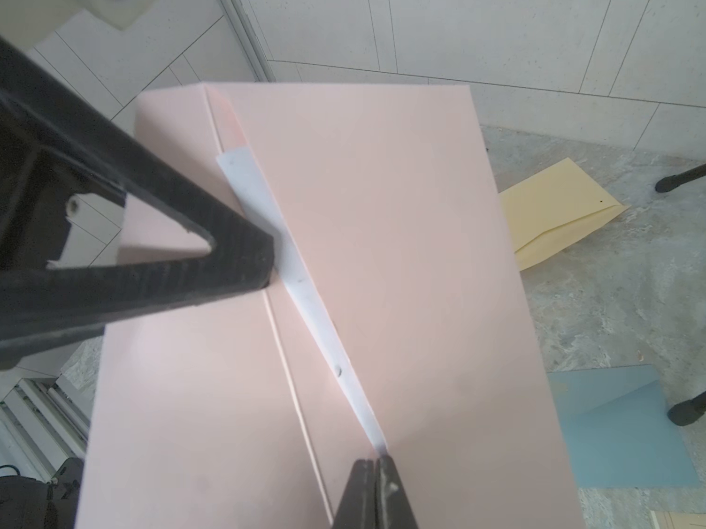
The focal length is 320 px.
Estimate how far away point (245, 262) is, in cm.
9.2
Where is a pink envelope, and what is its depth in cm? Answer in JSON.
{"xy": [399, 238], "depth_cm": 11.0}
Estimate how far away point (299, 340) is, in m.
0.100
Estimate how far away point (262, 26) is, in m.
0.651
